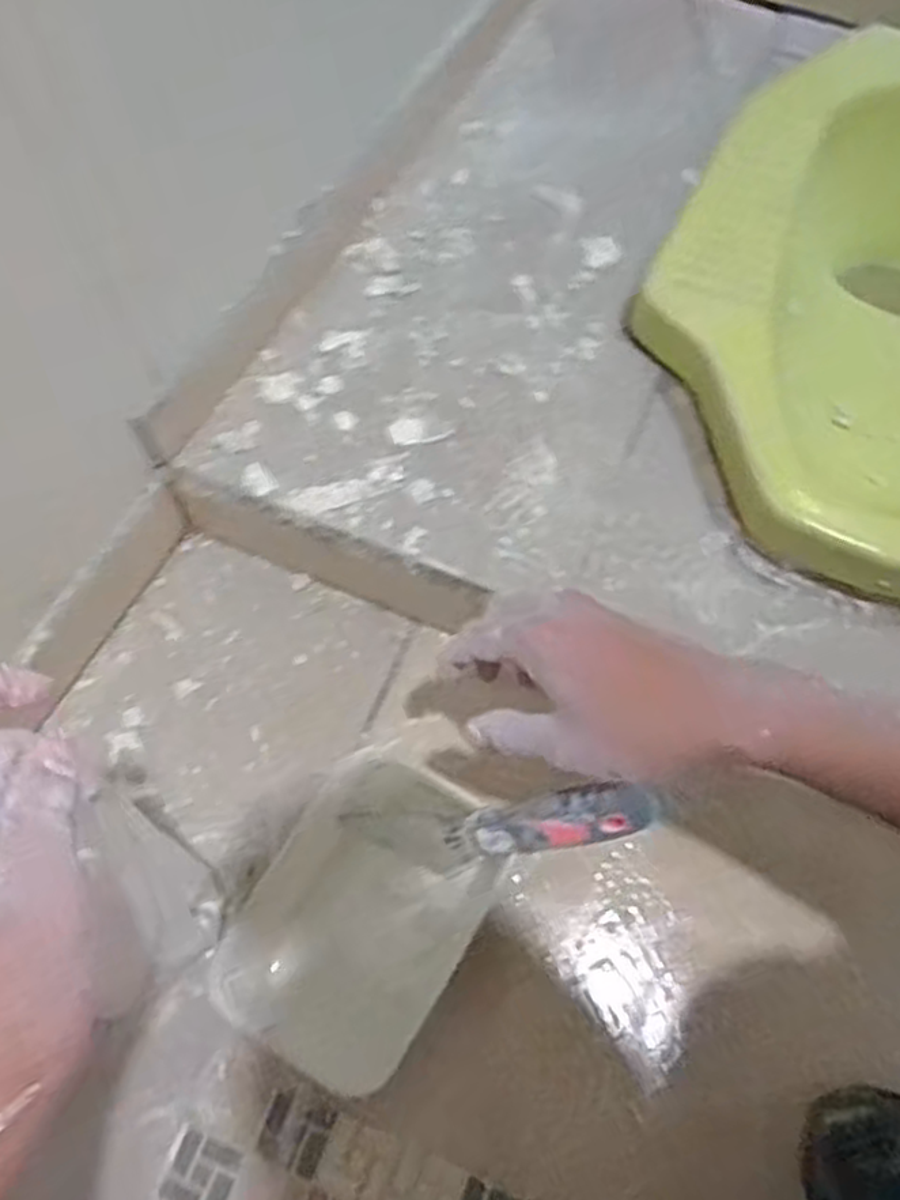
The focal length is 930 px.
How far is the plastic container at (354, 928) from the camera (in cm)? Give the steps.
Edge pixels: (455, 785), (289, 1066)
Real size ~ 20.0 cm
Size in pixels = sqrt((455 - 289)**2 + (1066 - 785)**2) = 326 px
Distance = focal length * real size / size in pixels = 930 * 20.0 / 326 = 57.1 cm
